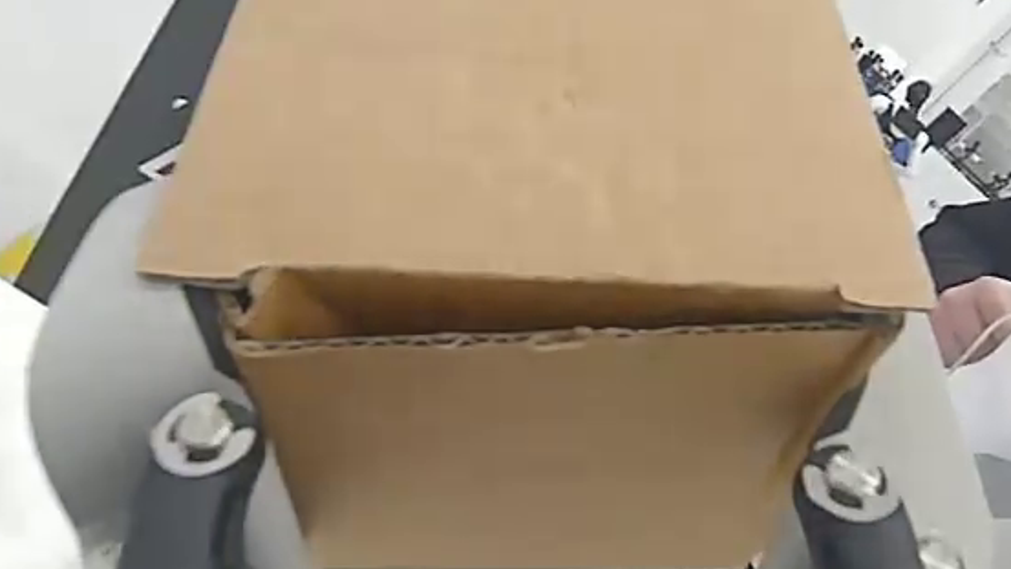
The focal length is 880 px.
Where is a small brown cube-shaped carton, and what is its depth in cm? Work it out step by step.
Location: (536, 196)
Edge pixels: (152, 221), (909, 221)
Size in pixels = 909 - 152 = 757 px
Physical size ~ 8.4 cm
Distance from the camera = focal length * physical size / size in pixels = 880 * 8.4 / 757 = 9.8 cm
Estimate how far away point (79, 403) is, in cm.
8.8
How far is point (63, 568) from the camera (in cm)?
58.6
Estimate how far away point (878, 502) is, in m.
0.09
